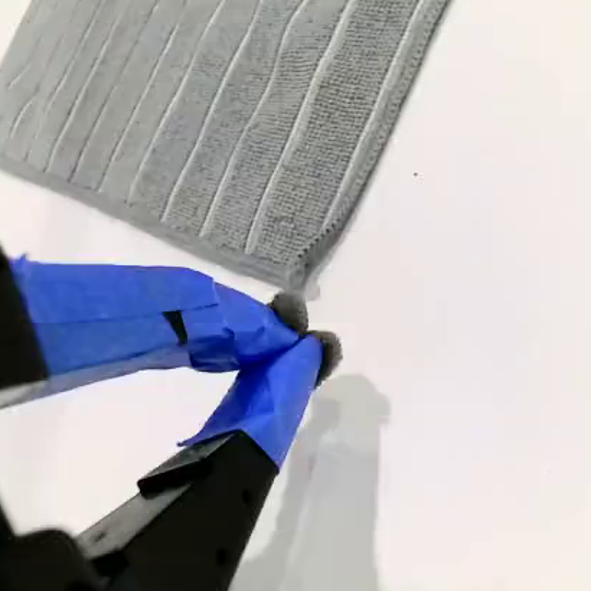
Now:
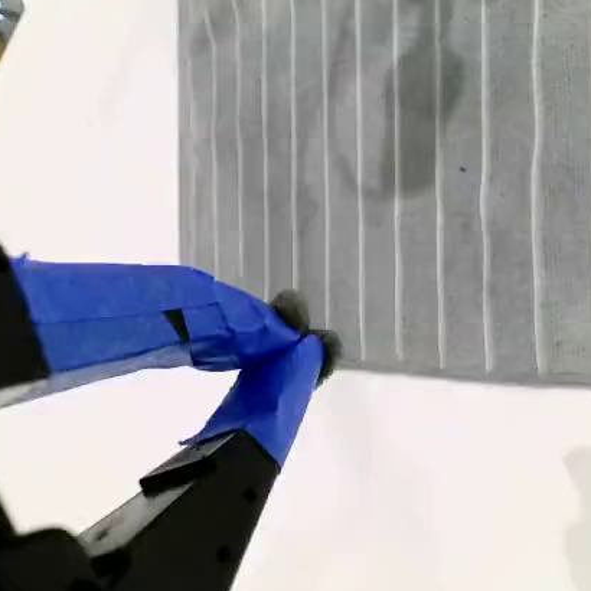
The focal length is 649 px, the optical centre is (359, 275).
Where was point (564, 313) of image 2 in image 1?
[301, 186]
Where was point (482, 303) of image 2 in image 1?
[232, 154]
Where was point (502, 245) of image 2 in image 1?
[282, 92]
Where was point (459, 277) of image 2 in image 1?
[226, 119]
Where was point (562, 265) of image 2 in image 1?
[327, 129]
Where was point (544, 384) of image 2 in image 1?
[244, 267]
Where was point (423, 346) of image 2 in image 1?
[156, 191]
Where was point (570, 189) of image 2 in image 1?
[379, 43]
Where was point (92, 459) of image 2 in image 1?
out of view
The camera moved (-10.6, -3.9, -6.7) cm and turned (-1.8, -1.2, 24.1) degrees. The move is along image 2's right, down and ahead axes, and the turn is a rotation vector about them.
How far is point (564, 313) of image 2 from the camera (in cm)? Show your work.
Same point in image 1: (301, 186)
Lens distortion: small
Corrected for the turn = (301, 186) rotated by (1.8, 1.2, -24.1) degrees = (279, 195)
Parallax in x = 279 − 564 = -285 px
Pixels from centre = 279 − 359 = -80 px
Depth = (focal length × move right − pixels from centre × move ahead) ÷ parallax = (649 × (-10.6) − (-80) × (-6.7)) ÷ (-285) = (-6879.4 − 536) ÷ (-285) = -7415.4 ÷ (-285) = 26.0 cm
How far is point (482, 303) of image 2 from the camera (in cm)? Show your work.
Same point in image 1: (232, 154)
Lens distortion: small
Corrected for the turn = (232, 154) rotated by (1.8, 1.2, -24.1) degrees = (203, 194)
Parallax in x = 203 − 482 = -279 px
Pixels from centre = 203 − 359 = -156 px
Depth = (focal length × move right − pixels from centre × move ahead) ÷ parallax = (649 × (-10.6) − (-156) × (-6.7)) ÷ (-279) = (-6879.4 − 1045.2) ÷ (-279) = -7924.6 ÷ (-279) = 28.4 cm
